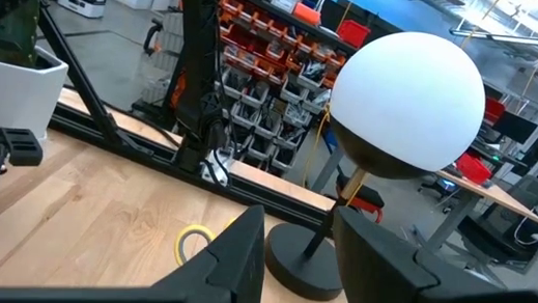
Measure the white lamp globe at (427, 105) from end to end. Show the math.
Real size: about 18.4 cm
Endpoints: (331, 105), (484, 105)
Size in the image = 484 - 331 = 153 px
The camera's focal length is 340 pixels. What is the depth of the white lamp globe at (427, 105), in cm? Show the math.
Distance = focal length * real size / size in the image = 340 * 18.4 / 153 = 40.9 cm
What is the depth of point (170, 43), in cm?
266.7
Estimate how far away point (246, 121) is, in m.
2.220
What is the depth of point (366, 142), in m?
0.418
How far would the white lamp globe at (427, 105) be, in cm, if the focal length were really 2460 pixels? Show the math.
Distance = focal length * real size / size in the image = 2460 * 18.4 / 153 = 295.8 cm
